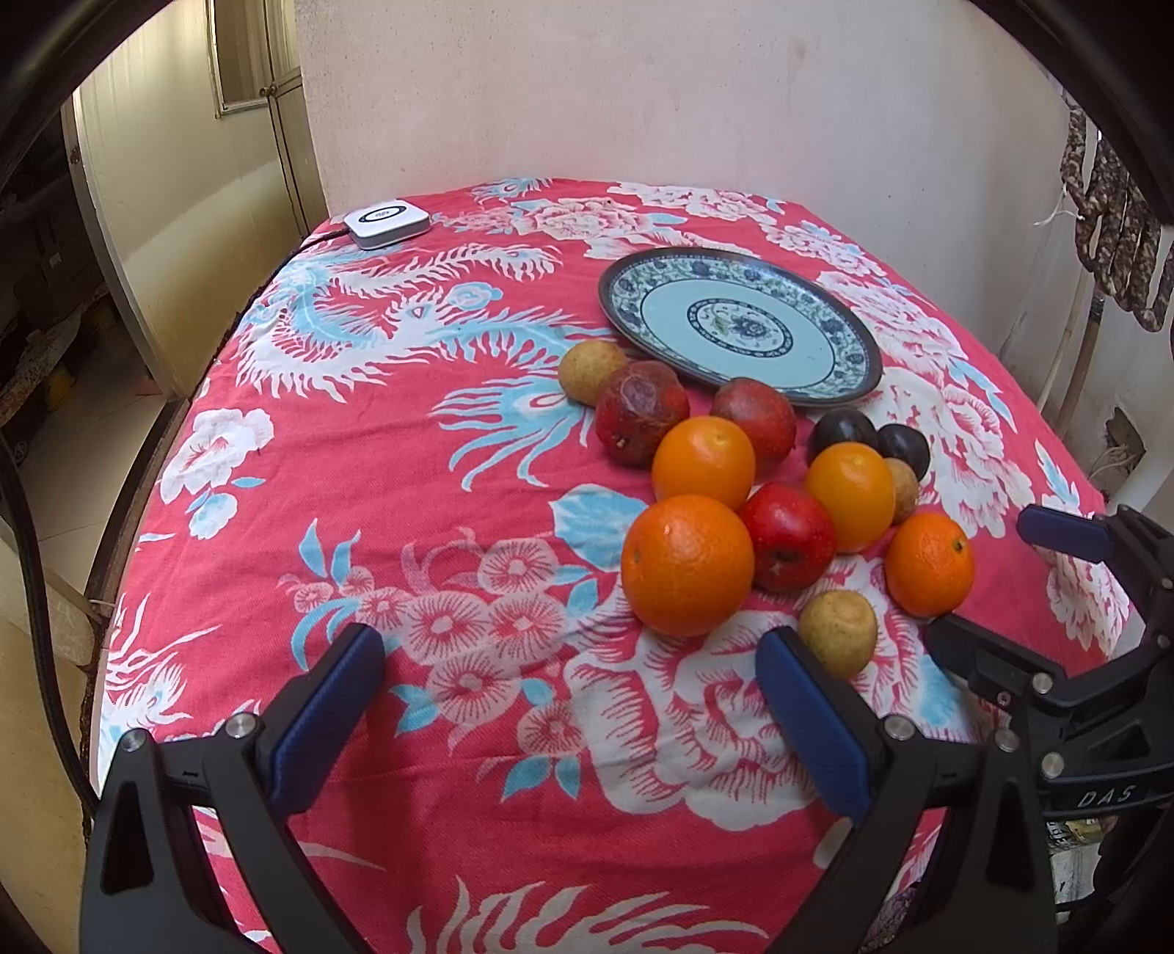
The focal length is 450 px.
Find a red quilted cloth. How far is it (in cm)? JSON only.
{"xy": [556, 776], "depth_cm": 9.2}
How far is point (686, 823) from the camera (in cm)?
8.4
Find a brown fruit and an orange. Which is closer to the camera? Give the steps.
Brown fruit: pixel (585, 369), depth ~ 15.3 cm
Orange: pixel (687, 561), depth ~ 9.5 cm
Depths: 9.5 < 15.3
Closer: orange
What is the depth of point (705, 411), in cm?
16.6
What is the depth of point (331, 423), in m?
0.166
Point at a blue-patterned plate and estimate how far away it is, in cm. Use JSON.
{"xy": [723, 316], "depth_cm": 20.9}
